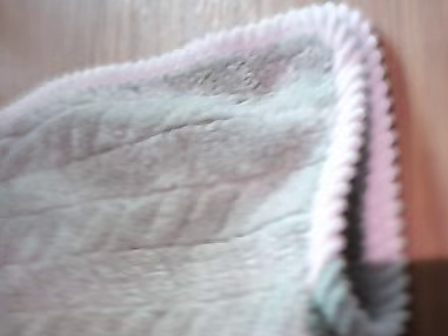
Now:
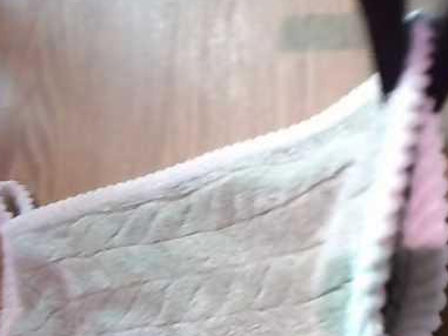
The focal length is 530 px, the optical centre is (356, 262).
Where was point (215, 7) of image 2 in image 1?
out of view
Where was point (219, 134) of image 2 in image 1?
[149, 49]
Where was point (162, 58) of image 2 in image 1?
out of view
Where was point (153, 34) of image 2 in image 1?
out of view
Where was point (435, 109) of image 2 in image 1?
moved
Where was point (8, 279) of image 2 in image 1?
out of view
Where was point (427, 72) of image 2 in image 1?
moved
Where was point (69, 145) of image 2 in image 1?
[2, 83]
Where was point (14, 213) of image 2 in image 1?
out of view
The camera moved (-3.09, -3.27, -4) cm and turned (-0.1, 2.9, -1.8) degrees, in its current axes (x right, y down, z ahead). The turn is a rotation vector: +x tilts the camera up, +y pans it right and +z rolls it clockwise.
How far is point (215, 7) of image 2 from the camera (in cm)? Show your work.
Match in image 1: out of view, so can't triangulate
Depth ≈ 29.6 cm
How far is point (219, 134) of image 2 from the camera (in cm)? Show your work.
Match in image 1: (149, 49)
Lens distortion: small
Corrected for the turn = (149, 49) rotated by (0.1, -2.9, 1.8) degrees = (124, 36)
Disparity in y = 36 − 134 = -98 px
Pixels from centre = 36 − 262 = -226 px
Depth = (focal length × move down − pixels from centre × move ahead) / disparity = (530 × (-3.27) − (-226) × (-4)) / (-98) = (-1733.1 − 904) / (-98) = -2637.1 / (-98) = 26.9 cm
